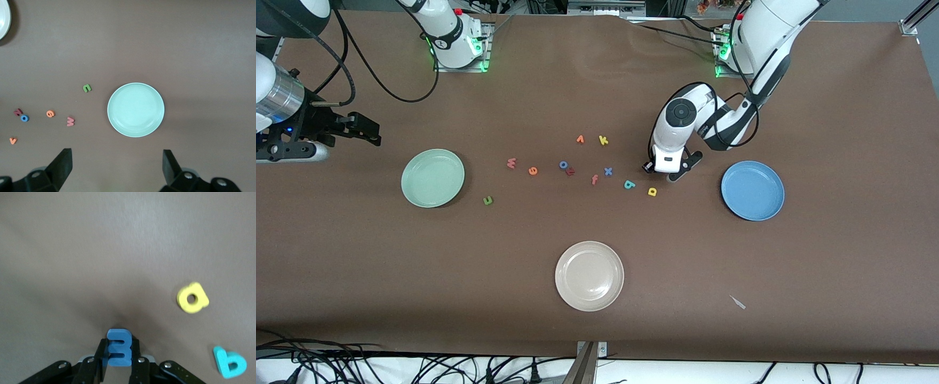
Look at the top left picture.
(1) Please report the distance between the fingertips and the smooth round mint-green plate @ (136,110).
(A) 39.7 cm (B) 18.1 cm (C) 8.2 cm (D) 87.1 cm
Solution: A
